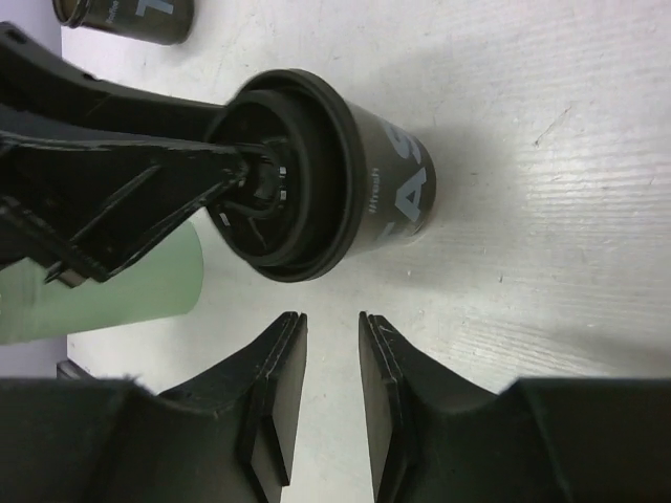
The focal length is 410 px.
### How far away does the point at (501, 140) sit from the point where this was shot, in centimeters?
Approximately 20.5 cm

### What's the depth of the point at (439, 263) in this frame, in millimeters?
Approximately 229 mm

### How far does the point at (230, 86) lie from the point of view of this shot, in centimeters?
Approximately 35.7 cm

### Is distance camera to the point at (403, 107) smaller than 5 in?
No

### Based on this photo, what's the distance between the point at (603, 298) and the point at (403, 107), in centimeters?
Approximately 14.5 cm

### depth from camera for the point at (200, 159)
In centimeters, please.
Approximately 16.8 cm

